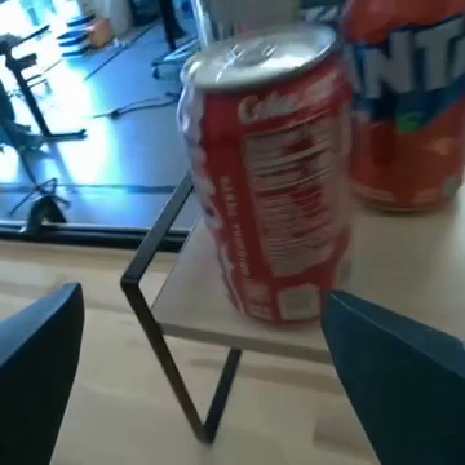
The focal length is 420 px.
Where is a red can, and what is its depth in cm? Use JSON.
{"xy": [266, 92], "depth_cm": 14.1}
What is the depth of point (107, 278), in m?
0.50
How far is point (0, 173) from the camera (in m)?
3.10
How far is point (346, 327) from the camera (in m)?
0.10
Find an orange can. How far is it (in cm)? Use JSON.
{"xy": [416, 43], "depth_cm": 18.3}
